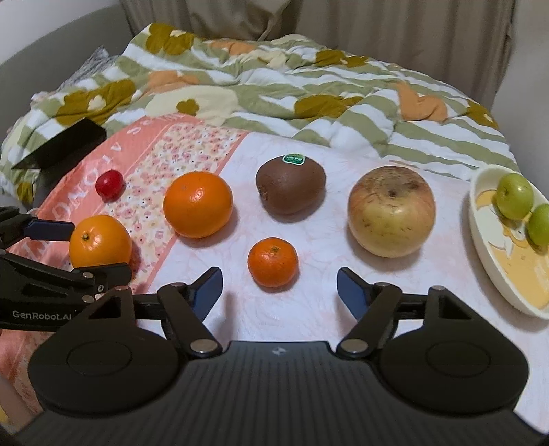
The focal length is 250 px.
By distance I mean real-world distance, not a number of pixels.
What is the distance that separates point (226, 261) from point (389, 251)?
0.127 metres

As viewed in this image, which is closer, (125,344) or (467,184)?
(125,344)

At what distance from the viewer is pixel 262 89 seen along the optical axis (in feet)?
2.389

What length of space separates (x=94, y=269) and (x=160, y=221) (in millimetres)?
100

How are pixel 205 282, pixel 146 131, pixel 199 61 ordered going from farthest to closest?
pixel 199 61
pixel 146 131
pixel 205 282

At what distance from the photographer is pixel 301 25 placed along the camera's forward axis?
1060 mm

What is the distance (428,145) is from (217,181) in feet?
2.122

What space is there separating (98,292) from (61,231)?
0.102 metres

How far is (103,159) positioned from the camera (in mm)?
267

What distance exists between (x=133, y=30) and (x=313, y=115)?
1.409 metres

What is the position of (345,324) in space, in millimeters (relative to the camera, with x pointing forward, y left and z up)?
(168, -49, -82)

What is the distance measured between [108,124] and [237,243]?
2.531 feet

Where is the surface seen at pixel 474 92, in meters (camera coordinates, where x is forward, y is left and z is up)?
(0.976, -1.070, 0.651)

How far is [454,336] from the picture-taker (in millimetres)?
52

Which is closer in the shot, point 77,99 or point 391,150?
point 391,150

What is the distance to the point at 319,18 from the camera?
100.9cm

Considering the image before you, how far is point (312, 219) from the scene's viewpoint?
0.741 ft

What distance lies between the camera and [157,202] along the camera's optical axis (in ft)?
0.779

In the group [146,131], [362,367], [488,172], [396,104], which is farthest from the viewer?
[396,104]

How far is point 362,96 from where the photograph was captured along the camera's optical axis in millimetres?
727

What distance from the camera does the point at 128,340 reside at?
5.2 centimetres

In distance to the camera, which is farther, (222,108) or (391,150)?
(222,108)

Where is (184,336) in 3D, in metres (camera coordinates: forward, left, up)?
(0.061, 0.026, -0.034)
